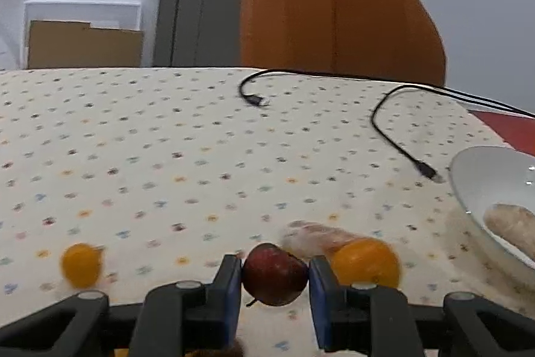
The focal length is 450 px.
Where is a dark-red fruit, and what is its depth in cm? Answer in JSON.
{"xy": [275, 274], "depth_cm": 14.2}
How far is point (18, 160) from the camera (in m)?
0.318
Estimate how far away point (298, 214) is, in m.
0.329
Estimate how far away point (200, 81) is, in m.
0.507
